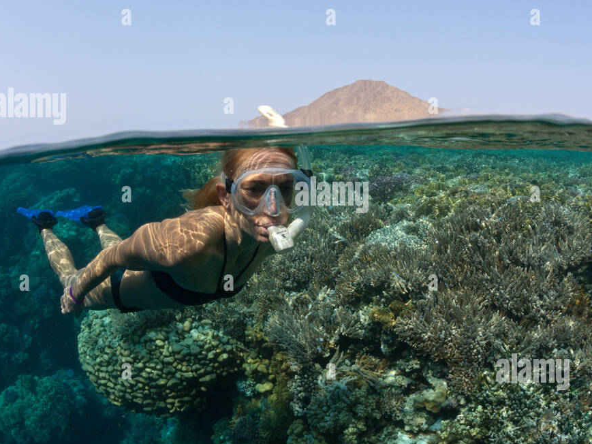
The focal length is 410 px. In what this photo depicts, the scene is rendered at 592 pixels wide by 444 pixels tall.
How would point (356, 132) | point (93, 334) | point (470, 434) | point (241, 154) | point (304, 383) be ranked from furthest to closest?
point (356, 132)
point (93, 334)
point (304, 383)
point (470, 434)
point (241, 154)

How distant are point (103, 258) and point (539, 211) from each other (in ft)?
21.9

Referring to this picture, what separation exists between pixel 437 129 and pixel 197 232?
25.0 ft

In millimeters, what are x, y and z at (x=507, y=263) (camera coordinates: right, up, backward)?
(3184, -618, -5829)

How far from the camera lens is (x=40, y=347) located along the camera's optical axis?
42.6 ft

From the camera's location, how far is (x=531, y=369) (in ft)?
15.7

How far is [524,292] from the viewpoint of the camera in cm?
534

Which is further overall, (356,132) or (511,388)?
(356,132)

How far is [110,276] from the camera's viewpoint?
16.7 feet

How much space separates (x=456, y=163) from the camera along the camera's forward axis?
1704 centimetres

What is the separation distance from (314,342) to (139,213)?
10631 millimetres

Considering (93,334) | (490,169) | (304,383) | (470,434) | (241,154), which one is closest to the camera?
(241,154)

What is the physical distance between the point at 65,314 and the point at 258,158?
12368 millimetres

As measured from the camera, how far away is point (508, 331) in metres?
4.98

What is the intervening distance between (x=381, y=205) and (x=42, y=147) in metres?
8.36

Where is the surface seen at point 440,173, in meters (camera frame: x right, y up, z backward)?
(4.72, 1.59, -12.82)

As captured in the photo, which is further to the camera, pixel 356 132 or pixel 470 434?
pixel 356 132

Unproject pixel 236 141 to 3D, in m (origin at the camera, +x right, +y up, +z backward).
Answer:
(-1.35, 1.88, -9.69)

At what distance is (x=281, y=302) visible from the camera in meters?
6.63

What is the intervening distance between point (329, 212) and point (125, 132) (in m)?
4.82

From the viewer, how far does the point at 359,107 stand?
8.47m

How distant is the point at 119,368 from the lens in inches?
276

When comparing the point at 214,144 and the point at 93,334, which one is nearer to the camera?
the point at 93,334
